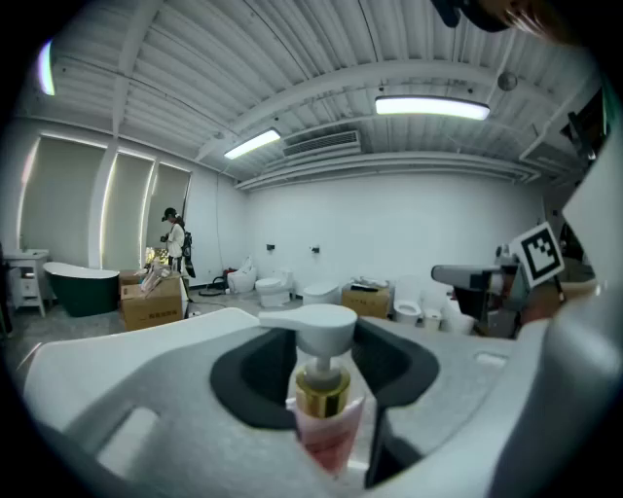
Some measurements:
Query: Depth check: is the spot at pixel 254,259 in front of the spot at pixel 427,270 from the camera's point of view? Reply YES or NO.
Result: NO
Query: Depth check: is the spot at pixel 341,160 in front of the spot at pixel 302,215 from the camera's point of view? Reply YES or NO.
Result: YES
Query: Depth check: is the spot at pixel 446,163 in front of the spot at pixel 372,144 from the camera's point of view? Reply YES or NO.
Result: YES
